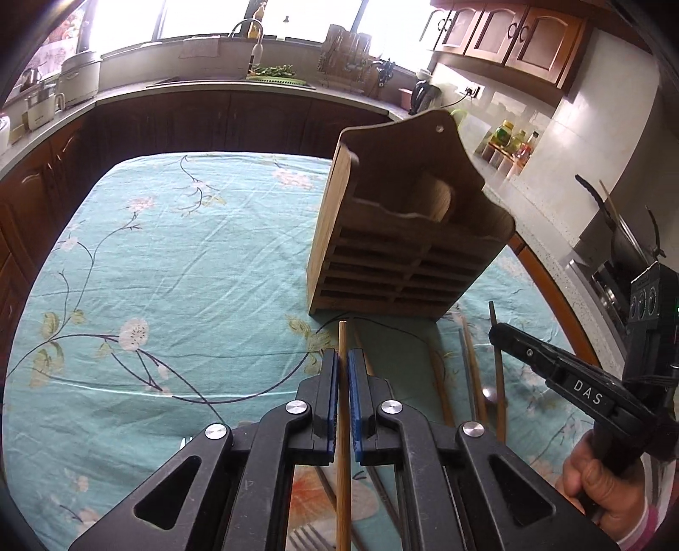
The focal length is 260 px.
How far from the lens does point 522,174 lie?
787mm

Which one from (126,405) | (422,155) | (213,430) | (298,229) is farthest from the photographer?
(298,229)

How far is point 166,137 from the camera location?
88.5 cm

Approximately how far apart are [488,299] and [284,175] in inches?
14.56

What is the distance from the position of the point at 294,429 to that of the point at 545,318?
48.3 cm

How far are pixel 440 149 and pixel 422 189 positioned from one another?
0.040 meters

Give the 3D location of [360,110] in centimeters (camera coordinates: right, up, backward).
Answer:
(9.7, 82.2, -104.2)

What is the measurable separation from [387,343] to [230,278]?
0.163 m

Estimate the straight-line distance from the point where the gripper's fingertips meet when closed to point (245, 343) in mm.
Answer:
109

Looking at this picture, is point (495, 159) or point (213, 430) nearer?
point (213, 430)

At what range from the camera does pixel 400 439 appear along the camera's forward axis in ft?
0.223

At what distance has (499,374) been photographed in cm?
25.4

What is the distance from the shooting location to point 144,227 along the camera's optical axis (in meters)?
0.252

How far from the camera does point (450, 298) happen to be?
0.253 metres

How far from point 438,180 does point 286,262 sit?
0.171 m

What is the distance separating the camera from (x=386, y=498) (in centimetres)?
15.2

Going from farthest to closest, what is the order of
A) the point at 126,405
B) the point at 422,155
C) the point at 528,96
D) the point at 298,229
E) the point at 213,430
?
the point at 528,96 > the point at 298,229 > the point at 422,155 > the point at 126,405 > the point at 213,430

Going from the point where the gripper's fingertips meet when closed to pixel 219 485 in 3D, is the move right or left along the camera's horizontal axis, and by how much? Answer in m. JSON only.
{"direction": "left", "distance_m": 0.031}

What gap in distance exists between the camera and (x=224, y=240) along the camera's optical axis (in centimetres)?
27.3

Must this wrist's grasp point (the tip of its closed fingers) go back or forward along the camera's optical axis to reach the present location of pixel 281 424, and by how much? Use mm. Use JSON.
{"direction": "back", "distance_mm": 59}

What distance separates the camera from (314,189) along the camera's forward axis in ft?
1.290

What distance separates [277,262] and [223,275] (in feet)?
0.194

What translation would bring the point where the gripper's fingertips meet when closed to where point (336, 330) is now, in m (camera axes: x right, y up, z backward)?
(-0.003, -0.004, -0.109)

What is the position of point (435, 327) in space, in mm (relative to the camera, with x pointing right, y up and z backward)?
(104, -44, -278)

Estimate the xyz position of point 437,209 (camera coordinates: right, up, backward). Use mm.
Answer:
(71, 57, -179)

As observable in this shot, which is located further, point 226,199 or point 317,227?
point 226,199

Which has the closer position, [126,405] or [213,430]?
[213,430]
